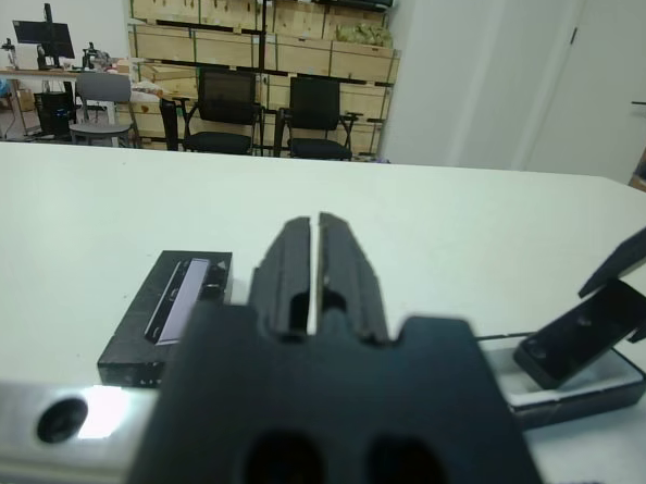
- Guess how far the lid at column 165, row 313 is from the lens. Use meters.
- 0.19 metres
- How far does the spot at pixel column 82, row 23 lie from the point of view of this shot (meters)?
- 2.96 metres
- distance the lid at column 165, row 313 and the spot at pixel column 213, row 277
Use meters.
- 0.05 metres
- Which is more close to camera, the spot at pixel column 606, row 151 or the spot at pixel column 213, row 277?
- the spot at pixel column 213, row 277
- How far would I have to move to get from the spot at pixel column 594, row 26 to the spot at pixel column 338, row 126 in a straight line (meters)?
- 1.89 metres
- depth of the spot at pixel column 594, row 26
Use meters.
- 2.26 metres
